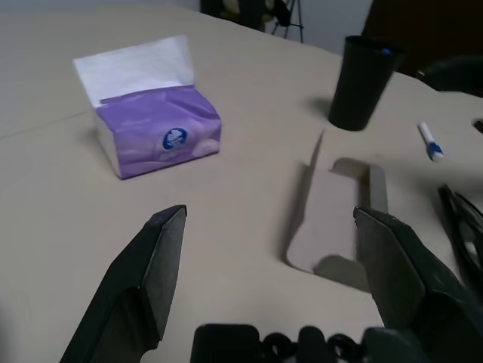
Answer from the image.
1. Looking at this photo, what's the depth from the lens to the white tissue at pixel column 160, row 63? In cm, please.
It's roughly 31.1 centimeters from the lens.
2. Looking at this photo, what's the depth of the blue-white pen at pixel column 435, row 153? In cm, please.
It's roughly 39.6 centimeters from the lens.
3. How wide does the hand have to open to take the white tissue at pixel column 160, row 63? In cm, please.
Close to 4.4 centimeters.
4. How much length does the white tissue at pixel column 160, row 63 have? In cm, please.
I'd put the white tissue at pixel column 160, row 63 at 11.1 centimeters.
